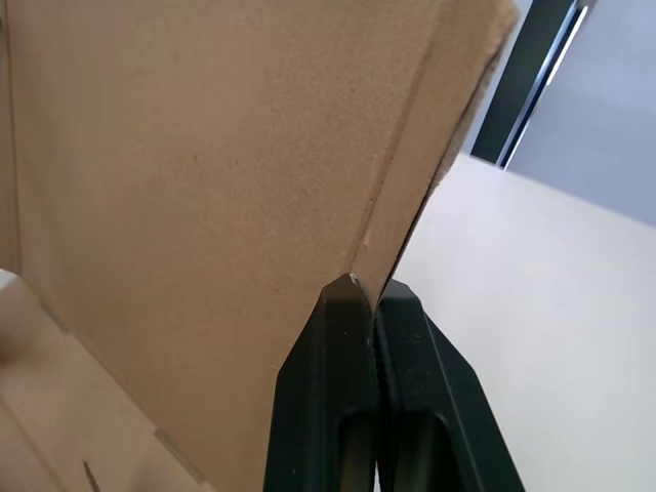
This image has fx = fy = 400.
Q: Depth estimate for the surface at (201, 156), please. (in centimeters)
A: 13
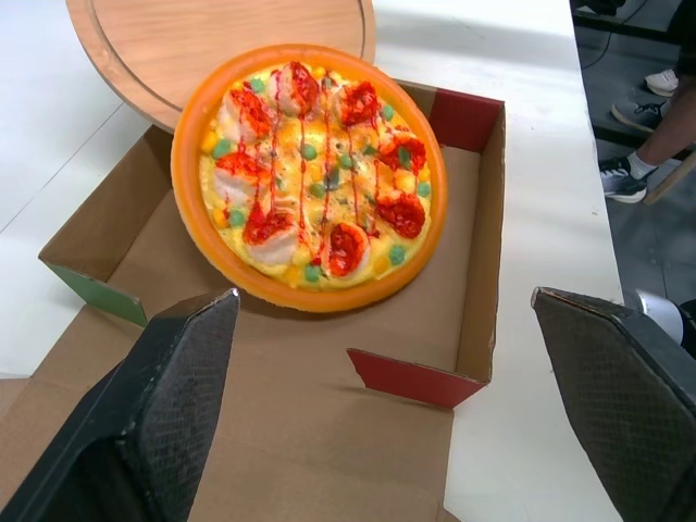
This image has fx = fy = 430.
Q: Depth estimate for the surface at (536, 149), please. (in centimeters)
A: 35
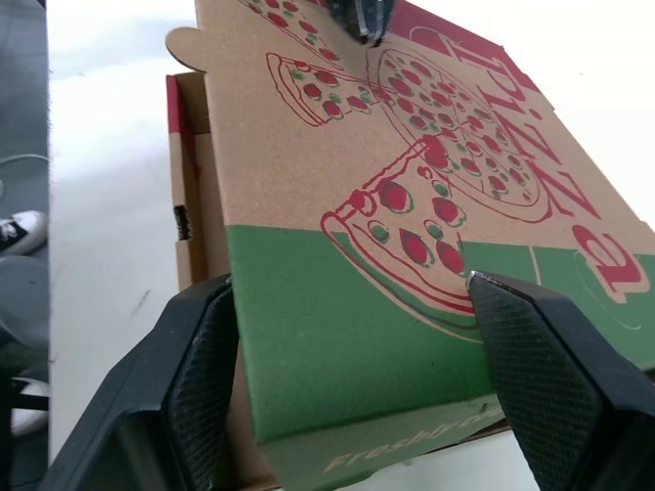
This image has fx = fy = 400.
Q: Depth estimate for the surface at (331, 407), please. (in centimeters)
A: 7
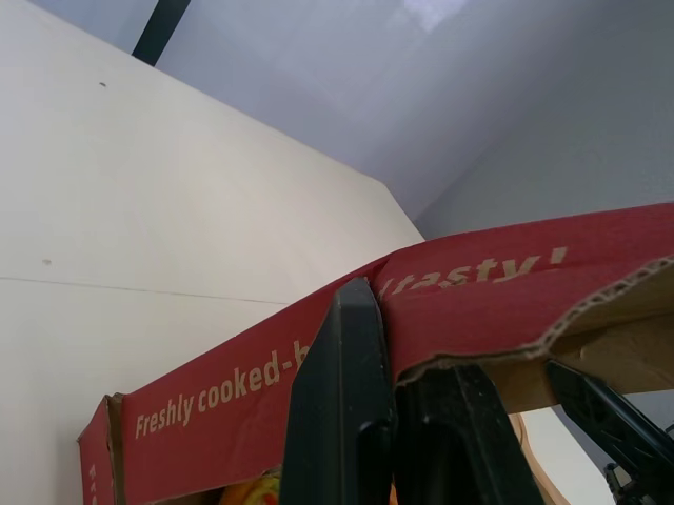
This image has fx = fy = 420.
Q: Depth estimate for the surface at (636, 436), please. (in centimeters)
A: 21
